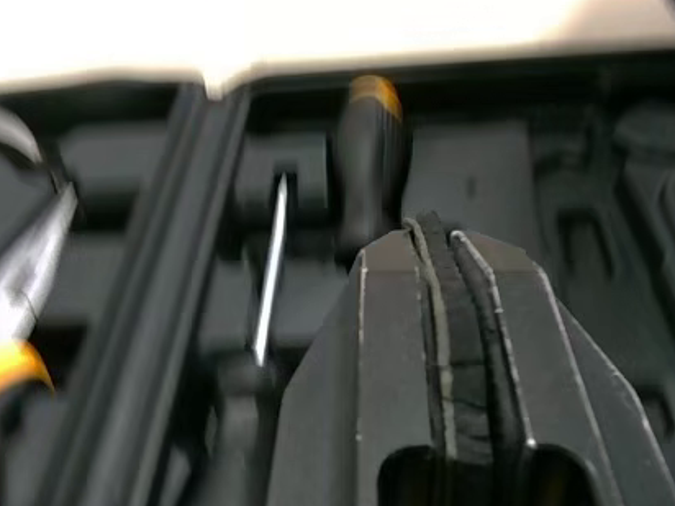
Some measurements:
How far from the camera would you say the surface at (108,434) is?

around 15.8 centimeters

Is the surface at (203,411) less than 35 centimeters from the camera? Reply YES or NO.

YES

What is the direct line distance between the surface at (195,334) and the surface at (108,434)?

around 3.4 centimeters

distance camera the surface at (647,177)

around 20.5 centimeters

Figure out whether the surface at (664,402) or the surface at (592,354) is nearer the camera.

the surface at (592,354)

Compute the depth of the surface at (441,177) in camera coordinates.

around 21.6 centimeters

Q: distance between the surface at (647,177) and the surface at (664,402)?

around 8.1 centimeters

Range to the surface at (195,334)?

around 17.8 centimeters

